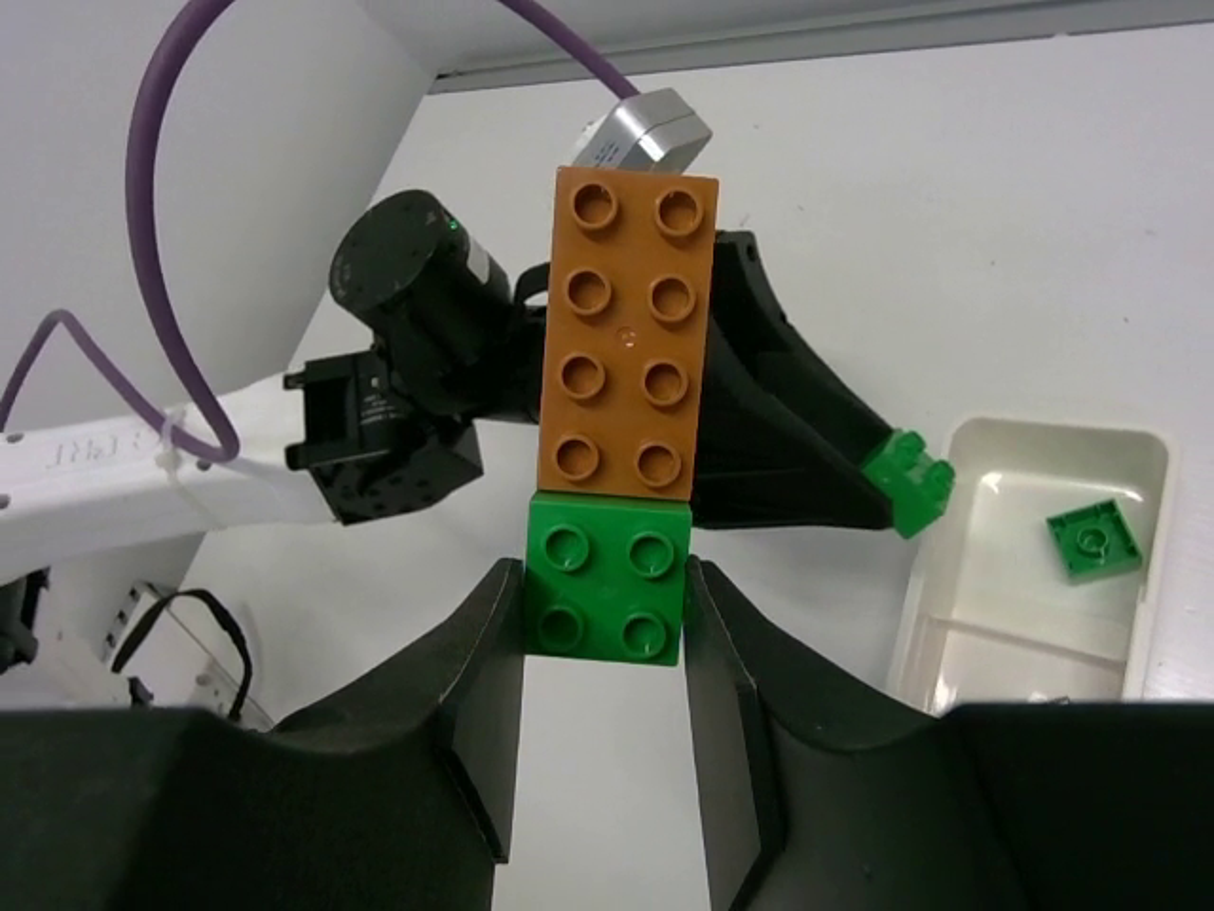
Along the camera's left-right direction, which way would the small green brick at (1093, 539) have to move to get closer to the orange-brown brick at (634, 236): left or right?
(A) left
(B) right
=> A
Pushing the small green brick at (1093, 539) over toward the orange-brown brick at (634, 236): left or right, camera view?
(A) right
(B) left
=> B
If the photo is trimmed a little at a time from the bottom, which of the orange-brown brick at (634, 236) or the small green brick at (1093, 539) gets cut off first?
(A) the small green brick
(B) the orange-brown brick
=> A
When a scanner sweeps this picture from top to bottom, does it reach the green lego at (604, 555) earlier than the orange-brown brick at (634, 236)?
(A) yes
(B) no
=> B
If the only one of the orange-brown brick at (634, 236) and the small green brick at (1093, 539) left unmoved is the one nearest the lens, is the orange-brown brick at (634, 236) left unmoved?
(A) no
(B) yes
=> B
